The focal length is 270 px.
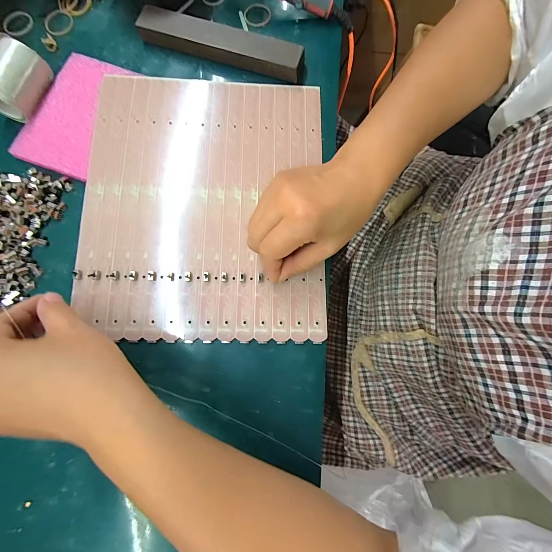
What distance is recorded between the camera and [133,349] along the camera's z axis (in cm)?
24.8

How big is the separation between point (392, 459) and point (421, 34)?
0.846m

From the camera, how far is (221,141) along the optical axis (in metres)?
0.287

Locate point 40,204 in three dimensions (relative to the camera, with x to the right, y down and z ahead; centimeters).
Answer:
(-23.8, -7.3, 27.1)

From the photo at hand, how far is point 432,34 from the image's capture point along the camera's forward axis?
236 millimetres

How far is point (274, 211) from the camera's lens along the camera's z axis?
0.205 m

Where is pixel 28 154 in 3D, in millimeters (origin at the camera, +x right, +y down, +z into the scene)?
(-259, -128, 280)

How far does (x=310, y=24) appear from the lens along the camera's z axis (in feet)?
1.080

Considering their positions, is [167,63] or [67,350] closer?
[67,350]

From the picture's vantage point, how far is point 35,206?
10.63 inches

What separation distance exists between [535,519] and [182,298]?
1.525ft

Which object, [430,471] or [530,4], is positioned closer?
[530,4]

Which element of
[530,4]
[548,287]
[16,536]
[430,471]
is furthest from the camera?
[430,471]

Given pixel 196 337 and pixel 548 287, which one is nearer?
pixel 548 287

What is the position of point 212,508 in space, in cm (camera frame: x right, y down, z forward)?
(-3.7, 13.6, 15.6)

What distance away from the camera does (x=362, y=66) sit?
0.948 m

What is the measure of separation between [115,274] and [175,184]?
106 mm

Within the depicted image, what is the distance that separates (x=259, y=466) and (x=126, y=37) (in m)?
0.476

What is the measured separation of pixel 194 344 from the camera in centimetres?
25.0

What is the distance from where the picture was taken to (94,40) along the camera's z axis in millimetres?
322

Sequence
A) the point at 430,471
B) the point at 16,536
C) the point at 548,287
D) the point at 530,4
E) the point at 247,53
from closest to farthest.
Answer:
the point at 548,287, the point at 530,4, the point at 16,536, the point at 247,53, the point at 430,471

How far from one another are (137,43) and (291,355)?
401 millimetres

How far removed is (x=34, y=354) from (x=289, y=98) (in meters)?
0.329
